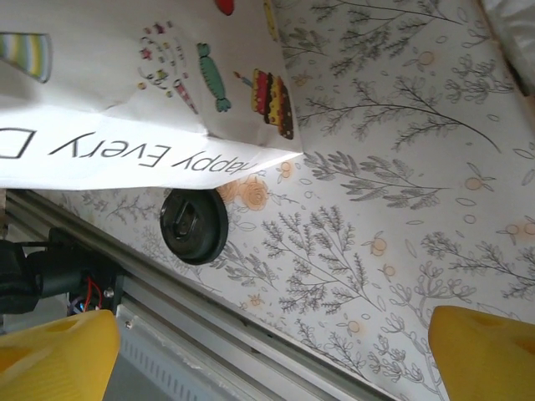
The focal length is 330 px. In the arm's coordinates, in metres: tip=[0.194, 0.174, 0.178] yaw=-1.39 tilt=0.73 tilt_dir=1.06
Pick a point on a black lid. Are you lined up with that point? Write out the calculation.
Black lid: pixel (194, 220)
Where the gripper would land if lowered straight down: (405, 248)
Error right in the picture ≈ -0.199 m
Error up in the picture ≈ 0.017 m
Picture right, in the arm's axes = (cos(yaw), sin(yaw)) = (cos(-1.39), sin(-1.39)) = (0.180, -0.984)
Picture up, in the arm's axes = (-sin(yaw), cos(yaw)) = (0.984, 0.180)
Move = error right × picture right + error up × picture up = -0.199 × (0.180, -0.984) + 0.017 × (0.984, 0.180) = (-0.019, 0.199) m
Goal = tip + move = (0.194, 0.174) + (-0.019, 0.199) = (0.175, 0.373) m
Distance to move = √((-0.019)² + 0.199²) = 0.200 m
Lined up (within 0.02 m)? 0.200 ≥ 0.02, so no
